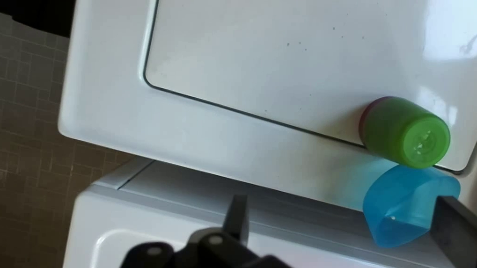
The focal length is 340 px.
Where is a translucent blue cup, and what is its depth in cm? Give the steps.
Location: (399, 200)
Opposite edges: (373, 238), (433, 168)
Size in pixels = sqrt((433 - 373)^2 + (238 - 168)^2) = 92 px
True size ≈ 10.4 cm
Depth = focal length * true size / size in pixels = 340 * 10.4 / 92 = 38.4 cm
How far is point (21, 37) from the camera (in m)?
1.235
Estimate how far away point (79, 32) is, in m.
0.394
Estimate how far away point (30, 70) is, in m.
1.269
